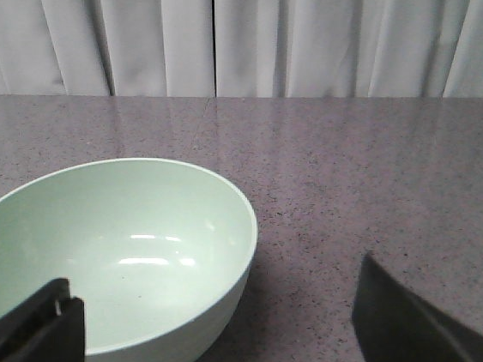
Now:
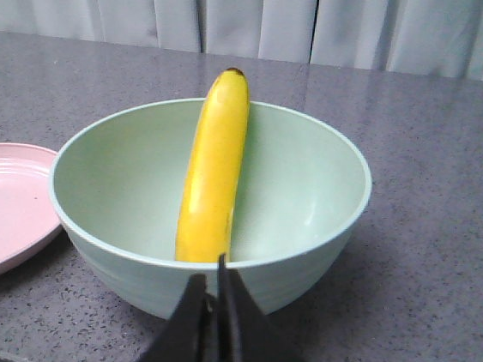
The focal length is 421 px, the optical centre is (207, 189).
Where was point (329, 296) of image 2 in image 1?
[246, 338]
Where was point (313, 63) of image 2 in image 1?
[219, 96]
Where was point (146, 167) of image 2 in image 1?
[56, 238]
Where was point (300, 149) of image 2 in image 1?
[203, 201]
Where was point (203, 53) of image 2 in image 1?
[113, 96]
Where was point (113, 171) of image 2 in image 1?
[20, 251]
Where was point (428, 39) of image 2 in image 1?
[317, 65]
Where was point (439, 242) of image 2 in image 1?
[340, 264]
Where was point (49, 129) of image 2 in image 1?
out of view
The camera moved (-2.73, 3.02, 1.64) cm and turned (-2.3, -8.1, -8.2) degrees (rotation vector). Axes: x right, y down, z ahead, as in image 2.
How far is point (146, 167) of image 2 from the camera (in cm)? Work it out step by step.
Same point in image 1: (56, 238)
Lens distortion: small
Corrected for the turn = (56, 238) rotated by (2.3, 8.1, 8.2) degrees = (117, 202)
Parallax in y = 202 − 167 = 35 px
Pixels from centre = 202 − 189 = 13 px
Depth = (focal length × move down − pixels from centre × move ahead) ÷ parallax = (421 × 3.02 − 13 × 1.64) ÷ 35 = (1271.42 − 21.32) ÷ 35 = 1250.1 ÷ 35 = 35.7 cm
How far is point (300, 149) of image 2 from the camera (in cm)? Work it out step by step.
Same point in image 1: (203, 201)
Lens distortion: small
Corrected for the turn = (203, 201) rotated by (2.3, 8.1, 8.2) degrees = (262, 188)
Parallax in y = 188 − 149 = 39 px
Pixels from centre = 188 − 189 = -1 px
Depth = (focal length × move down − pixels from centre × move ahead) ÷ parallax = (421 × 3.02 − (-1) × 1.64) ÷ 39 = (1271.42 − (-1.64)) ÷ 39 = 1273.06 ÷ 39 = 32.6 cm
